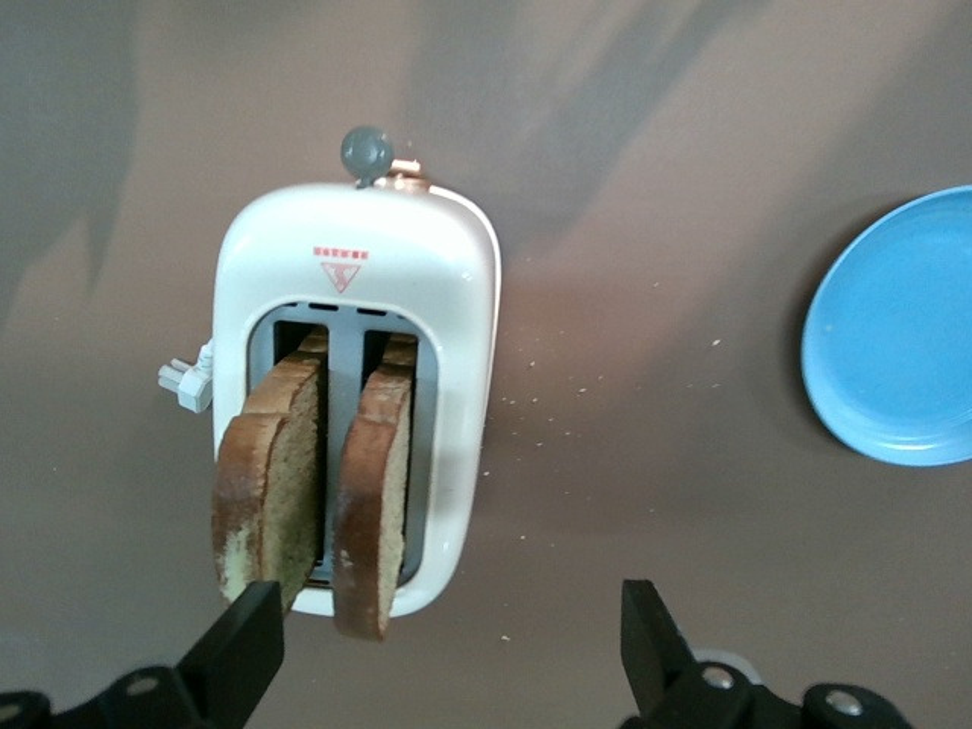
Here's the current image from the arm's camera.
Would turning the camera left swing it toward or away from the blue plate at 889,319?
Options: toward | away from
Answer: away from
For the slowest grab of the blue plate at 889,319, should the gripper parked at the left or right edge of the picture be used?
Options: right | left
Answer: left
